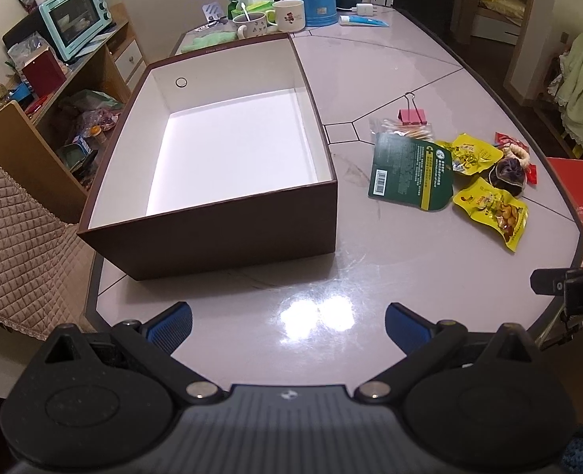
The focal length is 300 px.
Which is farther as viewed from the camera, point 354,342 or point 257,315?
point 257,315

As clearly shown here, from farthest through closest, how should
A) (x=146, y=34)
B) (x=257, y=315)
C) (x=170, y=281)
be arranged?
(x=146, y=34), (x=170, y=281), (x=257, y=315)

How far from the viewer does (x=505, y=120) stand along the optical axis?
1.401 feet

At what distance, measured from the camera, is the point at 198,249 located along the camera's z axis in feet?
0.909

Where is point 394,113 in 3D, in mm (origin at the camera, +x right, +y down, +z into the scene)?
(171, -204, 440)

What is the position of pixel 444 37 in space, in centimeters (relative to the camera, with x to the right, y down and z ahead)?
(67.9, -87.8, 94.8)

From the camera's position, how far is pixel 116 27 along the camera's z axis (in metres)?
0.932

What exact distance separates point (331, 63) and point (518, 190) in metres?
0.440

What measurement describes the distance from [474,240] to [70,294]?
97.4 centimetres

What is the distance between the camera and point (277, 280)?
31.5 centimetres

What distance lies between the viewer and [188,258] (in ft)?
0.953

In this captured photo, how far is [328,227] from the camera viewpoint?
0.272 m

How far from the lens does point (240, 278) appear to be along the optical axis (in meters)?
0.320

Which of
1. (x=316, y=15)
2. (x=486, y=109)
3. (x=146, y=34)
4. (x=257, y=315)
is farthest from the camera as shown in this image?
(x=146, y=34)

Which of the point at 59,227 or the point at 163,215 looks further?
the point at 59,227

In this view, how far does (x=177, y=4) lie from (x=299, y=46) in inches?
37.47

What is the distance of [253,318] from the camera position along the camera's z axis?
0.297m

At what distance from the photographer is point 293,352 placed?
276 millimetres

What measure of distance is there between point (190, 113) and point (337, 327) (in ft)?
1.443

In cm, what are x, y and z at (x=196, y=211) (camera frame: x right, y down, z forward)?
(-7.6, -2.0, 22.6)

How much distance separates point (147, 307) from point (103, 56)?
1.192 m

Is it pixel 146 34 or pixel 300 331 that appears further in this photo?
pixel 146 34

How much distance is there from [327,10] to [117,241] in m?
0.778
